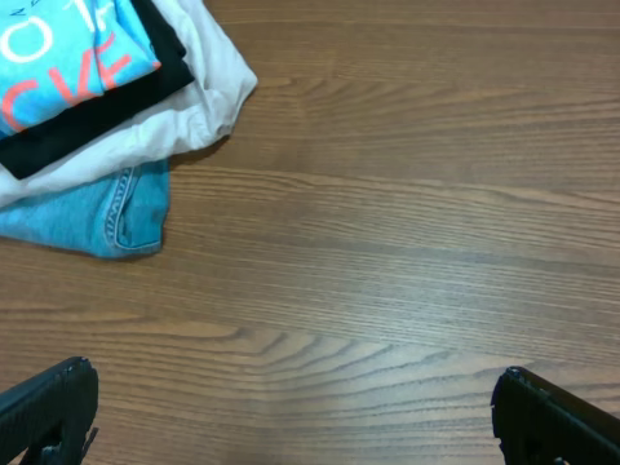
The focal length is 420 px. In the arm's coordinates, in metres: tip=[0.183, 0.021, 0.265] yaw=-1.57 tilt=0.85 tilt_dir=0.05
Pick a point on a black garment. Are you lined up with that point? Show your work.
Black garment: at (45, 142)
Going straight down, the gripper lands at: (314, 399)
Gap right in the image ≈ -0.228 m
Gap up in the image ≈ 0.201 m
Image right, in the arm's axes = (cos(yaw), sin(yaw)) = (cos(-1.57), sin(-1.57)) = (0.001, -1.000)
Image up, in the arm's axes = (-sin(yaw), cos(yaw)) = (1.000, 0.001)
Move = gap right × image right + gap up × image up = -0.228 × (0.001, -1.000) + 0.201 × (1.000, 0.001) = (0.201, 0.228) m
New position = tip + move = (0.183, 0.021) + (0.201, 0.228) = (0.384, 0.249) m
Length of the move = √(0.201² + 0.228²) = 0.304 m
Lined up (within 0.02 m)? 0.304 ≥ 0.02, so no
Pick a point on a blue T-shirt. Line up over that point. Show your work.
Blue T-shirt: at (14, 58)
Going straight down, the gripper lands at: (314, 399)
Gap right in the image ≈ -0.220 m
Gap up in the image ≈ 0.232 m
Image right, in the arm's axes = (cos(yaw), sin(yaw)) = (cos(-1.57), sin(-1.57)) = (0.001, -1.000)
Image up, in the arm's axes = (-sin(yaw), cos(yaw)) = (1.000, 0.001)
Move = gap right × image right + gap up × image up = -0.220 × (0.001, -1.000) + 0.232 × (1.000, 0.001) = (0.232, 0.220) m
New position = tip + move = (0.183, 0.021) + (0.232, 0.220) = (0.415, 0.241) m
Length of the move = √(0.232² + 0.220²) = 0.320 m
Lined up before the move (within 0.02 m)? 0.320 ≥ 0.02, so no
